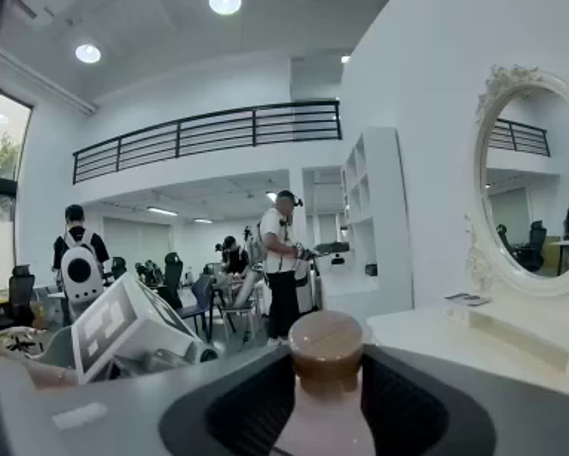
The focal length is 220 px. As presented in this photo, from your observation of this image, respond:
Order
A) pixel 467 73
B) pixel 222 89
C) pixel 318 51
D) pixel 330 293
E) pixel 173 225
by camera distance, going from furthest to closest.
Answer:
pixel 173 225 > pixel 222 89 > pixel 318 51 > pixel 330 293 > pixel 467 73

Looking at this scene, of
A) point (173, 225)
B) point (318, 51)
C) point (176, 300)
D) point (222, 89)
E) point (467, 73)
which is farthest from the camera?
point (173, 225)

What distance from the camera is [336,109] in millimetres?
3876

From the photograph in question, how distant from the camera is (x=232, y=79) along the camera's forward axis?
422.1 cm

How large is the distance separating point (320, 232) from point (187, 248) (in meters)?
3.430

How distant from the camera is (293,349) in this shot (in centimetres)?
9.3

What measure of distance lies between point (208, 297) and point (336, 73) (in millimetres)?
4651

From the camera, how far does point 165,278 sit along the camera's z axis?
2.998 m

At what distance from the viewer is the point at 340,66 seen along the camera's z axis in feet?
13.156

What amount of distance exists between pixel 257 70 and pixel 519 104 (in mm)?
4906

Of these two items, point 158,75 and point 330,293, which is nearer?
point 330,293

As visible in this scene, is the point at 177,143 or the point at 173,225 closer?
the point at 177,143

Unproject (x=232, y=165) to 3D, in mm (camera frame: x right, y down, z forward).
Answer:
(-924, -1084, 3905)

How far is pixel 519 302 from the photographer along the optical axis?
1.413 ft

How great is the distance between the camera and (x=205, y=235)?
571.5 cm

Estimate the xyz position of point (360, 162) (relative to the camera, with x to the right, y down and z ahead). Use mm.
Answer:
(602, -539, 1710)

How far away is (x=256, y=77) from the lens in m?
4.171

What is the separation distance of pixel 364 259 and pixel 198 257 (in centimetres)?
476.4

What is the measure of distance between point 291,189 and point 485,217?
3.212 meters

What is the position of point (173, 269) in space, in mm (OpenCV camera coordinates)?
(-1535, 554, 2989)

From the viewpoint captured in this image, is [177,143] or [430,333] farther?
[177,143]

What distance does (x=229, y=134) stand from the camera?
406.0 centimetres

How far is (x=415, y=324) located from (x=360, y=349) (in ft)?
2.771
